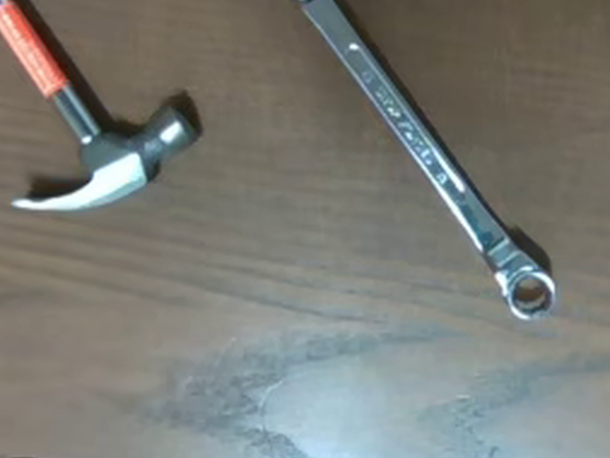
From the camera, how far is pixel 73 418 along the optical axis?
0.309m

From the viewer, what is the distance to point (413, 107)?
0.287 meters

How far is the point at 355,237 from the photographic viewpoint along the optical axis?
0.957 feet

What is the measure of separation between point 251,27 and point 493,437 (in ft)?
0.579

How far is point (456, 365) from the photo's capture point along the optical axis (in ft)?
0.947

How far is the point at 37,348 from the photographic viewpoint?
31.0cm

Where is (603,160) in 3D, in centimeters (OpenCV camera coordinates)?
(11.1, -2.6, 27.8)

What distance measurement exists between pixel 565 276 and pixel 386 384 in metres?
0.078

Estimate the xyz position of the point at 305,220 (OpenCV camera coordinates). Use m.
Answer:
(0.001, -0.003, 0.294)

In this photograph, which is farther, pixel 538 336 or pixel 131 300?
pixel 131 300

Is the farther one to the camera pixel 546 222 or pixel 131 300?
pixel 131 300

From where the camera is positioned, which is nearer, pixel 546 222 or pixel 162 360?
pixel 546 222

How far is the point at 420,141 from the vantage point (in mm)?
284

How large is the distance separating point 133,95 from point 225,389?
113mm

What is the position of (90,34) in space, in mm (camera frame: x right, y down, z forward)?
(-76, -70, 302)

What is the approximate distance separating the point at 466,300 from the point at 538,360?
0.117 feet

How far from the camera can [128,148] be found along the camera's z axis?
0.953 ft

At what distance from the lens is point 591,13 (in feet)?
0.907

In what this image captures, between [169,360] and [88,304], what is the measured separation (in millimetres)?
36

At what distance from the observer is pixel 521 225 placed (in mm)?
283

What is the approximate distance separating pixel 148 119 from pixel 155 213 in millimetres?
34
